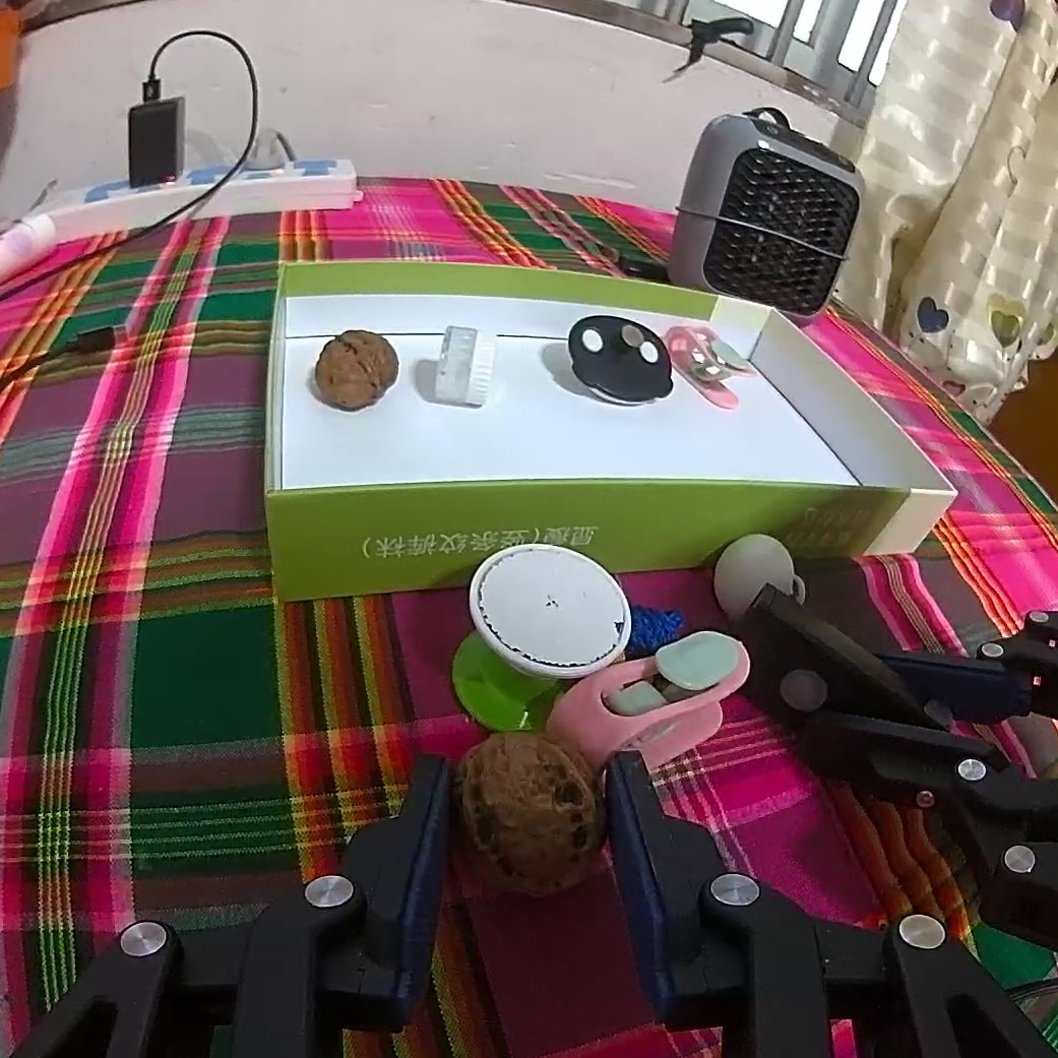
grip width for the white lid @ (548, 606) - 1.3 inches
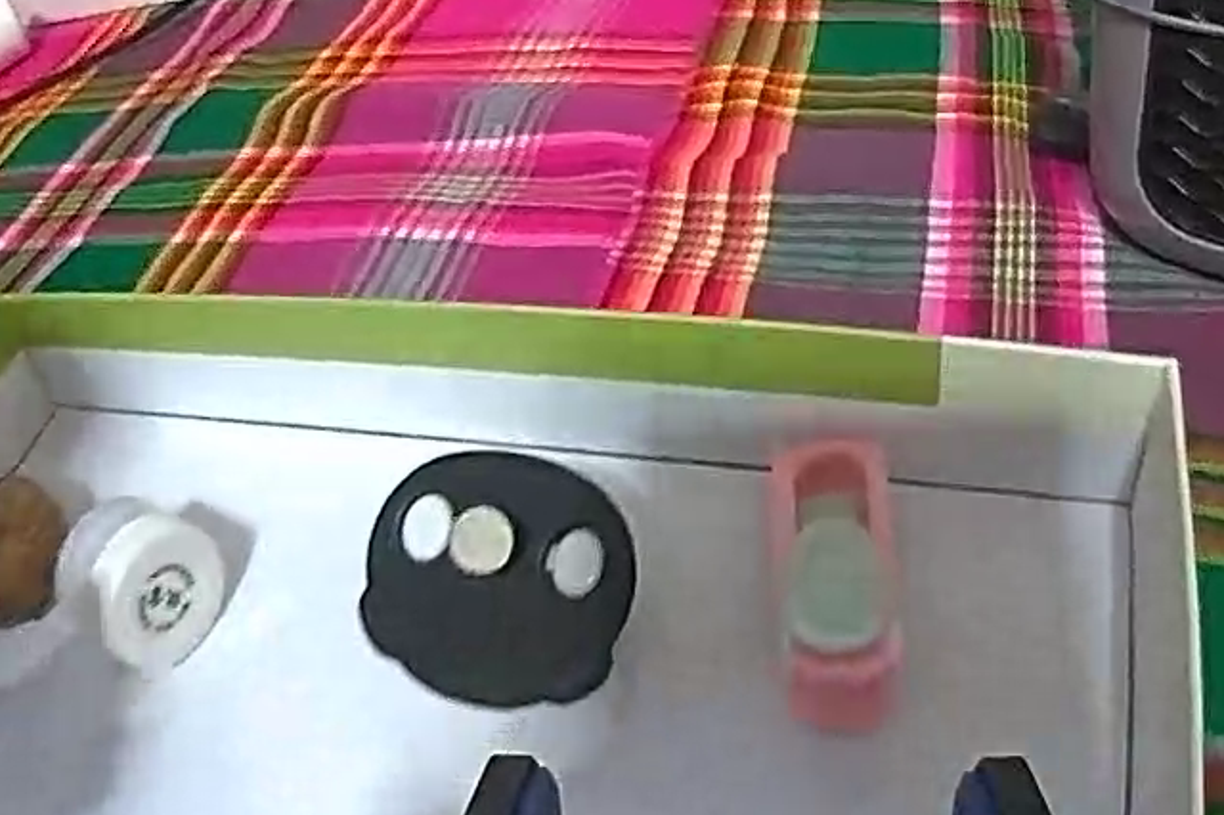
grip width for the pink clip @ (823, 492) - 0.7 inches
